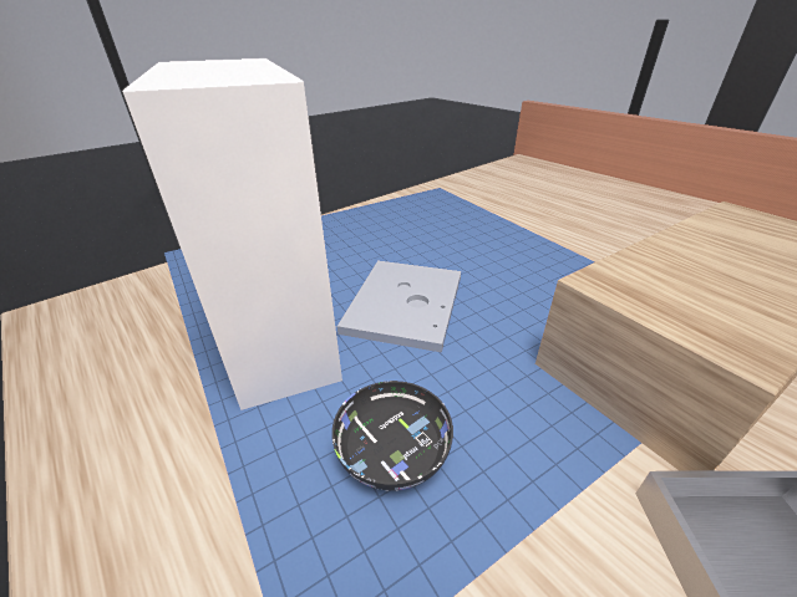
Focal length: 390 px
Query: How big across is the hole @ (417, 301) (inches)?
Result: 0.9 inches
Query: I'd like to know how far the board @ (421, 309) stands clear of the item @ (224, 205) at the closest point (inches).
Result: 0.4 inches
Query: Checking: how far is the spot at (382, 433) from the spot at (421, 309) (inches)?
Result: 5.3 inches
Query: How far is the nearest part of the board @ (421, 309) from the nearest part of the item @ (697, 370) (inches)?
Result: 3.0 inches
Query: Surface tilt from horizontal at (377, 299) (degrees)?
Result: 0 deg
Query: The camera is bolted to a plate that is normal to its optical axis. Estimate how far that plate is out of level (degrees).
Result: 55 deg
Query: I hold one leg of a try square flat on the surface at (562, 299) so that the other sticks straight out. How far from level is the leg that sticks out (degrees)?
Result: 0 deg
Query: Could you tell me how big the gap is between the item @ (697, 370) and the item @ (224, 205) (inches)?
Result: 6.2 inches
